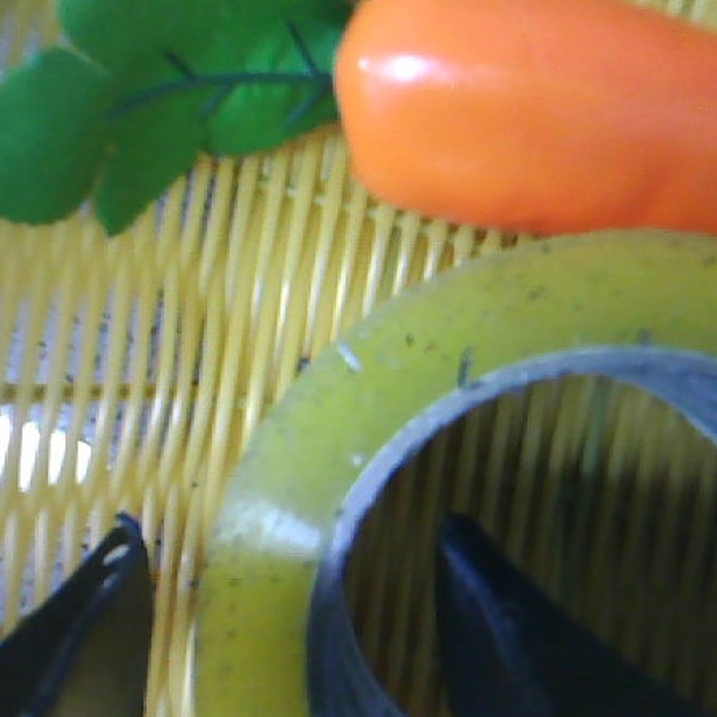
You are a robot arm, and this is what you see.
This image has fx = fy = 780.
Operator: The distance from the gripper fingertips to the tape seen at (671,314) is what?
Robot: 6.4 centimetres
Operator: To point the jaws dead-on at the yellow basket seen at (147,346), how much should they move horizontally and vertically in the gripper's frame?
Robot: left 2.6 centimetres and up 2.3 centimetres
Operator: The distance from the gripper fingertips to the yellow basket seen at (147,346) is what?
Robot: 5.4 centimetres
